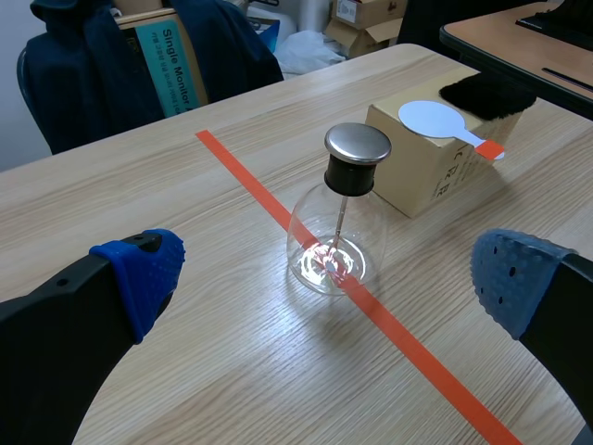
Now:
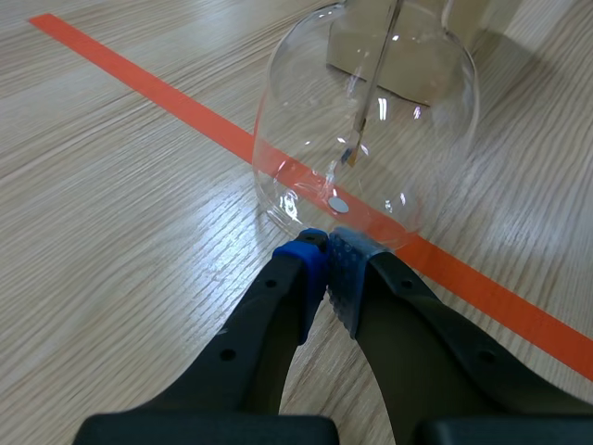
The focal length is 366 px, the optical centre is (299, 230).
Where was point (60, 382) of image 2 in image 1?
[189, 320]
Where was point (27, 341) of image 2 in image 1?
[179, 301]
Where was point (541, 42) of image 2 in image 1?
[521, 173]
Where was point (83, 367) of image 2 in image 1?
[198, 316]
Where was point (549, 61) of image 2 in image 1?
[518, 191]
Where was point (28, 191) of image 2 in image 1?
[186, 234]
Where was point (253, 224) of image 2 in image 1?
[284, 269]
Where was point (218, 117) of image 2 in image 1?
[282, 207]
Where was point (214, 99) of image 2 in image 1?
[282, 195]
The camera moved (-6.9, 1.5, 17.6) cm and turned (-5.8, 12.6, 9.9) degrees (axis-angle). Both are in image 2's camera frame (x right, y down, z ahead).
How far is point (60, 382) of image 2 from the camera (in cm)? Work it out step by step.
Match in image 1: (189, 320)
Lens distortion: small
Without the rotation = (189, 320) rotated by (5.8, -12.6, -9.9) degrees = (114, 314)
Disparity in y = 314 - 382 = -68 px
Pixels from centre = 314 - 230 = 84 px
Depth = (focal length × move down - pixels from centre × move ahead) / disparity = (366 × 1.5 - 84 × 17.6) / (-68) = (549 - 1478.4) / (-68) = -929.4 / (-68) = 13.7 cm
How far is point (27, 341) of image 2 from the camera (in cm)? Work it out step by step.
Match in image 1: (179, 301)
Lens distortion: small
Without the rotation = (179, 301) rotated by (5.8, -12.6, -9.9) degrees = (98, 297)
Disparity in x = 98 - 27 = 71 px
Pixels from centre = 98 - 299 = -201 px
Depth = (focal length × move right - pixels from centre × move ahead) / disparity = (366 × (-6.9) - (-201) × 17.6) / 71 = (-2525.4 - (-3537.6)) / 71 = 1012.2 / 71 = 14.3 cm
